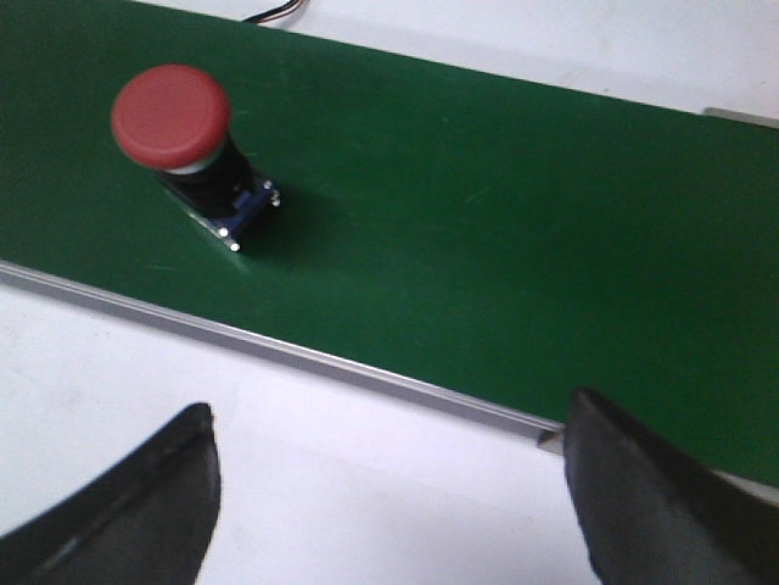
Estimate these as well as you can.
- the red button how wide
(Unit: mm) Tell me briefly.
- The width across the red button works out to 36mm.
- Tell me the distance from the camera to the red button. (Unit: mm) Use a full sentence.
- In camera coordinates, the red button has a depth of 187mm.
